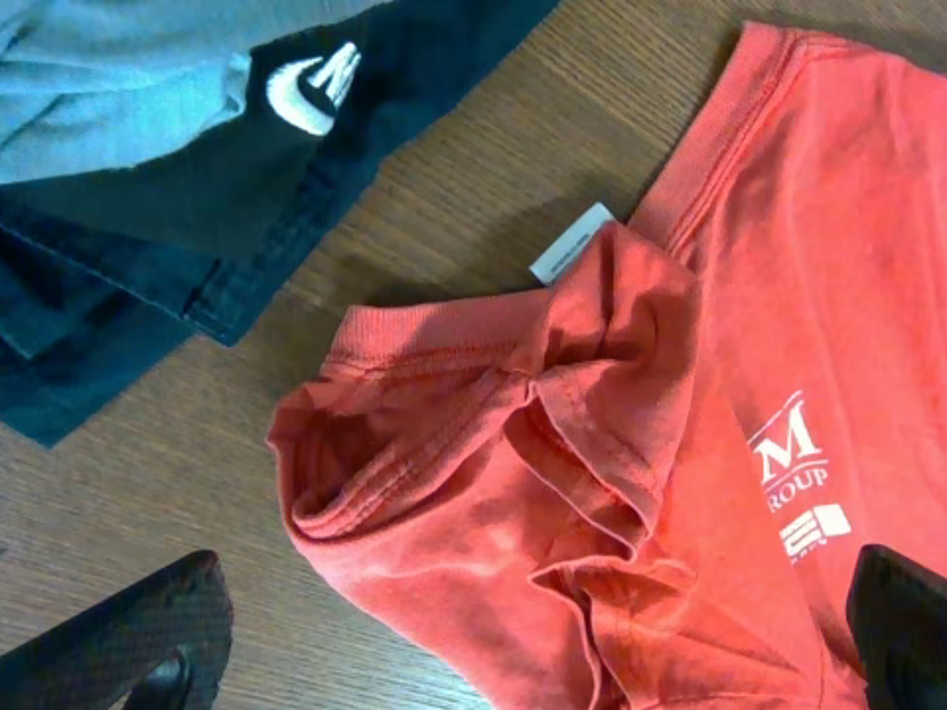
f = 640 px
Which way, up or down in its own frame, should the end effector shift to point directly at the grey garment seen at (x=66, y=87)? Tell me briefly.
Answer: You'd move up.
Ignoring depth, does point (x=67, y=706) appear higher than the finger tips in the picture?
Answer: No.
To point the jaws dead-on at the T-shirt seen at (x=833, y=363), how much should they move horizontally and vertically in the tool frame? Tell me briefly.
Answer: It's 115 mm to the right and 42 mm down.
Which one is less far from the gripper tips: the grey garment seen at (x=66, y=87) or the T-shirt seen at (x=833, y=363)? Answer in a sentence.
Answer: Comparing the grey garment seen at (x=66, y=87) with the T-shirt seen at (x=833, y=363), the fingertips are nearer to the grey garment.
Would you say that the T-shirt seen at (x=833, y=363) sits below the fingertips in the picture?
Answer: No.
